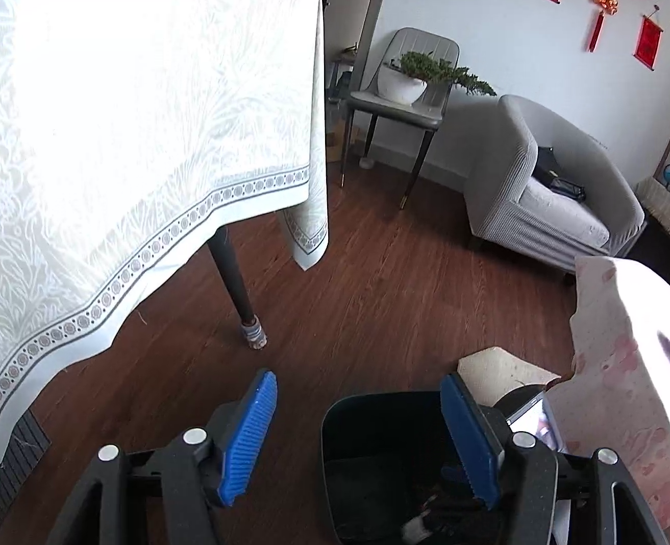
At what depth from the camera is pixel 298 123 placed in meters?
0.338

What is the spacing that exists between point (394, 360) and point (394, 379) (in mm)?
59

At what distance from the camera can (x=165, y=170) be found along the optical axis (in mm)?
224

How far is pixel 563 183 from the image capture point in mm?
1018

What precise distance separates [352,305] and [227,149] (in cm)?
65.9

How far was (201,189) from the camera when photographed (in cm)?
28.6

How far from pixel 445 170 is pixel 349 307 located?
1.132m

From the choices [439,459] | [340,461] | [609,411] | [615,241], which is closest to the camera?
[609,411]

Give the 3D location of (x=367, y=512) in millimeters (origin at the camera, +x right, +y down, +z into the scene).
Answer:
(53, 448, 462)

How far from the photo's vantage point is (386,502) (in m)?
0.478

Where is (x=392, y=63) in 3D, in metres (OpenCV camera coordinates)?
(0.226, -0.897, 1.109)

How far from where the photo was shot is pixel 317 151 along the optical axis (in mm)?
411

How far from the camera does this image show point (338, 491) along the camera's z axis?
49.2 cm

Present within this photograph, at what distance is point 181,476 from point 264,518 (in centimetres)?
56.4

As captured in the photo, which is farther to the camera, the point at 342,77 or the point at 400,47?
the point at 342,77

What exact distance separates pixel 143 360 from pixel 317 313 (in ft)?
1.576

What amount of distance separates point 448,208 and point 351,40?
1.798 meters

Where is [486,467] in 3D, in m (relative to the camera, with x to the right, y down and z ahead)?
(0.040, 0.052, 0.065)

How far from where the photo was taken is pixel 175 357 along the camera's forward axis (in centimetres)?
66.9

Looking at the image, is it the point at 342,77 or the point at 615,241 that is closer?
the point at 615,241

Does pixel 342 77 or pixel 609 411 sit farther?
pixel 342 77

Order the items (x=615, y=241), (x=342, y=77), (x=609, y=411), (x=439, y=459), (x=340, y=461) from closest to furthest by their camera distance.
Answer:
(x=609, y=411), (x=439, y=459), (x=340, y=461), (x=615, y=241), (x=342, y=77)

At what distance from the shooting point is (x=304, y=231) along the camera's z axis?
0.493 m
